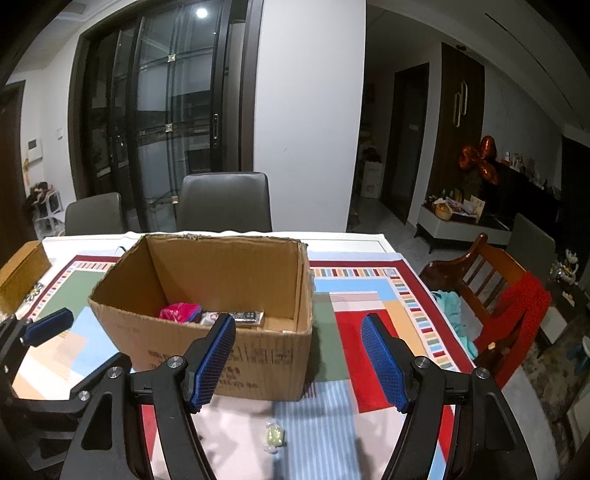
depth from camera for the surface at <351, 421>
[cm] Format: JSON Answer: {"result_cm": 21.6}
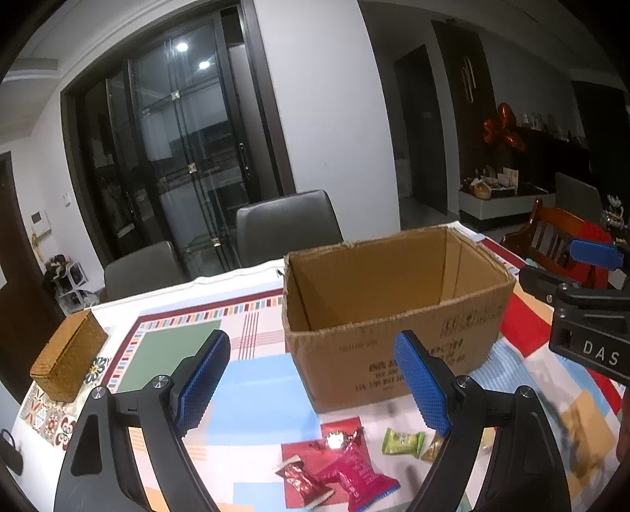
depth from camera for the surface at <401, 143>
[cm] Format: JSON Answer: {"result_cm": 305.7}
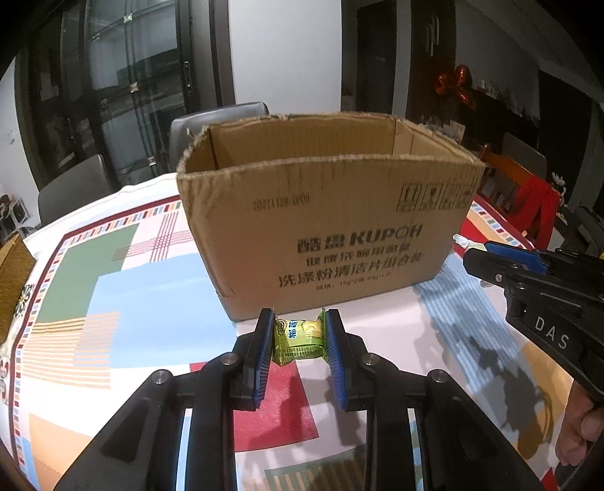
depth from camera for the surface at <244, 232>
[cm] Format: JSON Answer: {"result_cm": 13.8}
